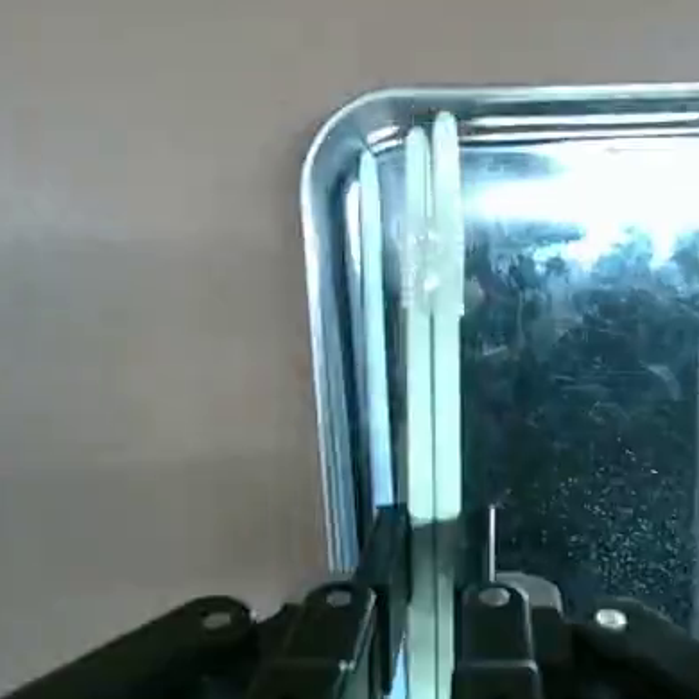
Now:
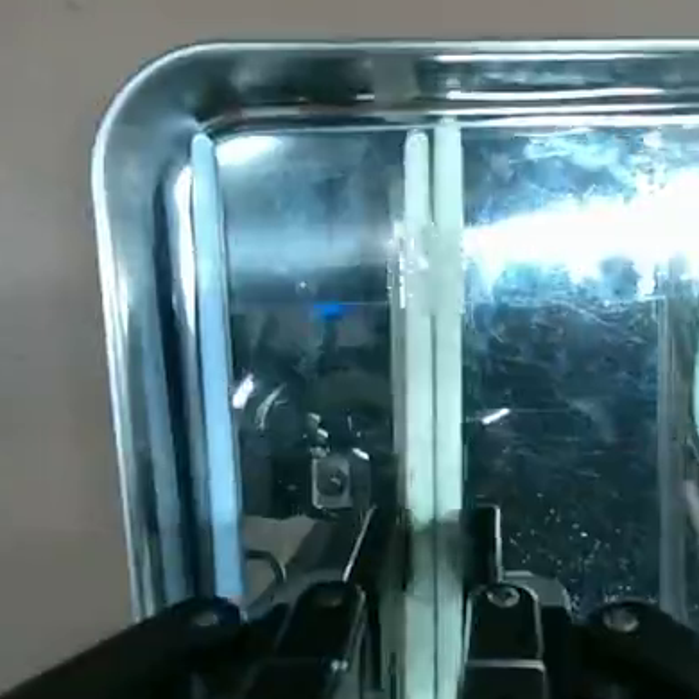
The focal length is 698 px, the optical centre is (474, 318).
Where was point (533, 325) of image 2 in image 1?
[620, 304]
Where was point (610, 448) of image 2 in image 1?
[677, 404]
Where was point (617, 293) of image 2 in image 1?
[687, 280]
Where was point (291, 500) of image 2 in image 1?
hidden
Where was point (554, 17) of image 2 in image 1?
[645, 55]
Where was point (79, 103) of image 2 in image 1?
[275, 128]
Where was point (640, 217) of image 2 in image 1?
out of view
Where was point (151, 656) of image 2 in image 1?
on the gripper
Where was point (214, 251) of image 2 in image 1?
[376, 244]
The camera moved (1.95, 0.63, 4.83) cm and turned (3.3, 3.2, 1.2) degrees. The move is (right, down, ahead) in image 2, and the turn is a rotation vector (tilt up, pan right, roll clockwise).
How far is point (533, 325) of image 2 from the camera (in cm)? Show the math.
Match in image 1: (620, 304)
Lens distortion: small
Without the rotation = (620, 304) rotated by (-3.3, -3.2, -1.2) degrees = (580, 342)
Disparity in x = 580 - 533 = 47 px
Pixels from centre = 580 - 474 = 106 px
Depth = (focal length * move right - pixels from centre * move ahead) / disparity = (698 * 1.95 - 106 * 4.83) / 47 = (1361.1 - 511.98) / 47 = 849.12 / 47 = 18.1 cm
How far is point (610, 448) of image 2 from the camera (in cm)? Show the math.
Match in image 1: (677, 404)
Lens distortion: small
Without the rotation = (677, 404) rotated by (-3.3, -3.2, -1.2) degrees = (639, 440)
Disparity in x = 639 - 610 = 29 px
Pixels from centre = 639 - 474 = 165 px
Depth = (focal length * move right - pixels from centre * move ahead) / disparity = (698 * 1.95 - 165 * 4.83) / 29 = (1361.1 - 796.95) / 29 = 564.15 / 29 = 19.5 cm
